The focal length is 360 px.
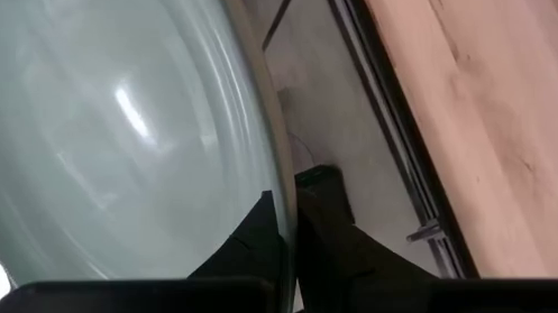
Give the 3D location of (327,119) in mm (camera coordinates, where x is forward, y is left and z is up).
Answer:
(2844, -367, 288)

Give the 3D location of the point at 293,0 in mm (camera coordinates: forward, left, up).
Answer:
(2635, -103, 1144)

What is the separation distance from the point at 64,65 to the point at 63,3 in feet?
0.095

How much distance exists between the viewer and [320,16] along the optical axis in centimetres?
238.8

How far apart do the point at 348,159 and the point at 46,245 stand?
263.2 centimetres

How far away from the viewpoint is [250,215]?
8.7cm

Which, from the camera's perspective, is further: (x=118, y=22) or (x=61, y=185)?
(x=61, y=185)

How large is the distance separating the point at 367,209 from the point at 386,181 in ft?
1.465

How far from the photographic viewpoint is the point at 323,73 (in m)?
2.622

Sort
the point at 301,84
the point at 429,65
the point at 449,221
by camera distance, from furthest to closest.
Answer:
1. the point at 301,84
2. the point at 449,221
3. the point at 429,65

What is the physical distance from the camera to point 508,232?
1.318ft

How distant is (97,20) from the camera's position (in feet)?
0.460

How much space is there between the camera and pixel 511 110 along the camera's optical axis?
0.349 metres

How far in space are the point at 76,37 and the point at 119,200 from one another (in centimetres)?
7.8

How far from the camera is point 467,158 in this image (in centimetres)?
41.8

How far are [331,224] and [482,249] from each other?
0.438 m

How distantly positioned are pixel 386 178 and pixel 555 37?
2.129 metres

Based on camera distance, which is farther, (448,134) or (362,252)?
(448,134)

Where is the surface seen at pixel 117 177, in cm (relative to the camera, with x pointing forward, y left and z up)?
(17.2, 7.9, -1.0)

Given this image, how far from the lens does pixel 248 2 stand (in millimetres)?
3505

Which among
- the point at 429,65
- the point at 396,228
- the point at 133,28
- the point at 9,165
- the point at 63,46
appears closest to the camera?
the point at 133,28

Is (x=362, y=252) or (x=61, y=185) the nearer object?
(x=362, y=252)

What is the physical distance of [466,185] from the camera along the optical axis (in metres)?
0.434
